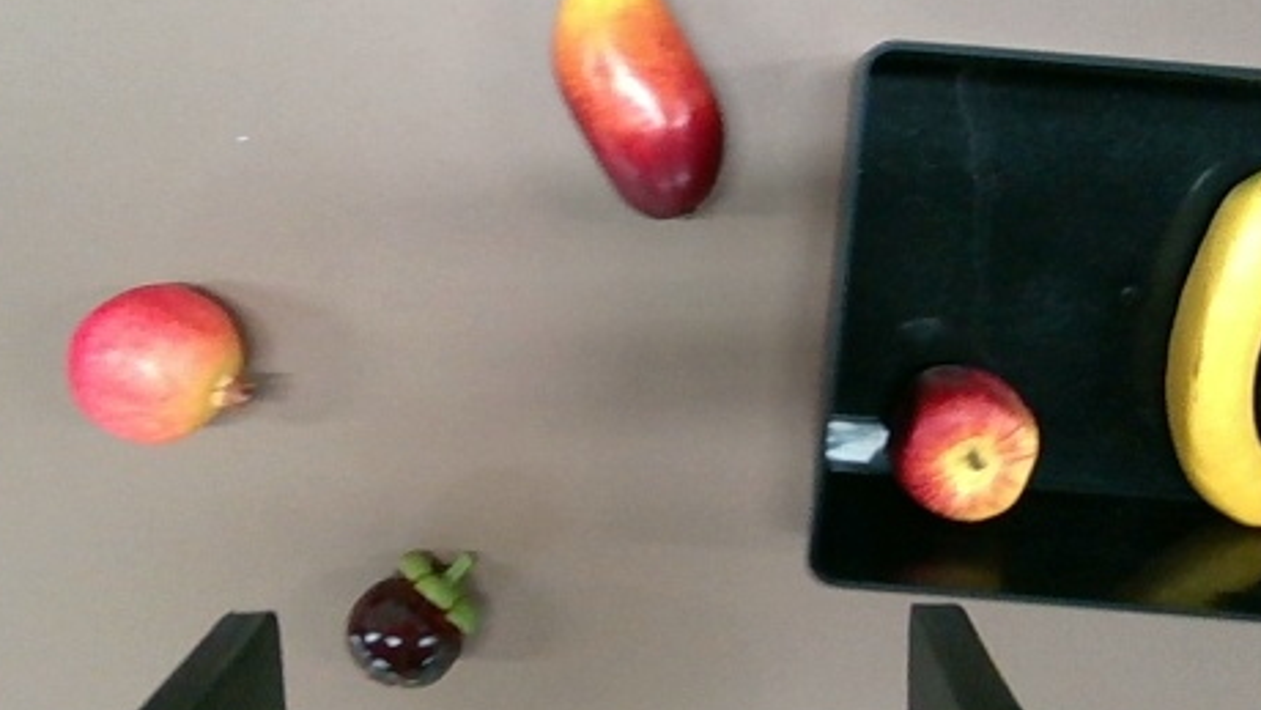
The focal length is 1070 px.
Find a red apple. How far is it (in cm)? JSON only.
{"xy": [963, 450], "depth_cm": 49.4}
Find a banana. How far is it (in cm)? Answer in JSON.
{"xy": [1254, 234], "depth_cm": 49.2}
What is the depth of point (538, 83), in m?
0.526
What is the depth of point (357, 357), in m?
0.564
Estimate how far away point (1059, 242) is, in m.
0.533
